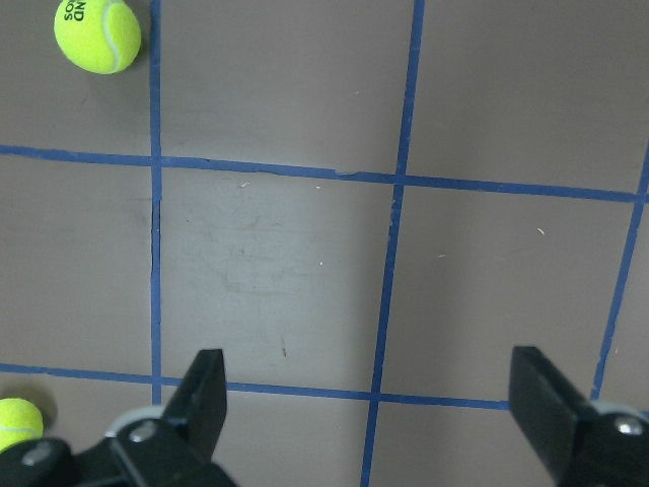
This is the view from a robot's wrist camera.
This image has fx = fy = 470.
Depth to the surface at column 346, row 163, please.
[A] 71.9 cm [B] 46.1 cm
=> B
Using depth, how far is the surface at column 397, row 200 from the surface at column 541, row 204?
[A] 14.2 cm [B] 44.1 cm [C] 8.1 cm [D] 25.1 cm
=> A
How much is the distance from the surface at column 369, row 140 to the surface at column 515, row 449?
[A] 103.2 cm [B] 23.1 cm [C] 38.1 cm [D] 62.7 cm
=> C
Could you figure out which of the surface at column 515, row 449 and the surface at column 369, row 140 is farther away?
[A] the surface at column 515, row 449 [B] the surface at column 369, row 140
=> A
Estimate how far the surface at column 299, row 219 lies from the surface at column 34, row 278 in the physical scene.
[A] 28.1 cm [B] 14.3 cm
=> A
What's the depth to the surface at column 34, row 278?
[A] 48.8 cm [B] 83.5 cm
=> A
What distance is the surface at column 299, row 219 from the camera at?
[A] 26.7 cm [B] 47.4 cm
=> B
